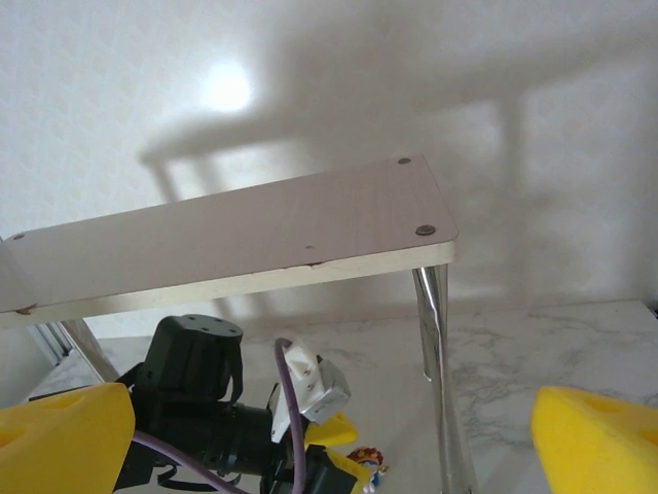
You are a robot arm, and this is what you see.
Query: Depth of the surface at (332, 143) from the viewer? Answer in millimeters. No need to be exact.
Result: 595
Query: Which of the surface at (228, 291) and the surface at (125, 205) is at the greater distance from the camera?
Result: surface at (125, 205)
Query: Which one's nearer, the surface at (172, 135) or the surface at (161, 404)?
Result: surface at (161, 404)
Query: How far away does the surface at (287, 307) sit from the point where this was shot? Answer in millimeters. No need to be exact.
Result: 771
Query: What is the distance between the camera and the surface at (594, 16)? Answer in millimeters. No need to be exact.
Result: 472
Query: How far is it from the surface at (125, 205) over to the surface at (332, 143)? Answer in millimeters. No need to be exact.
Result: 387
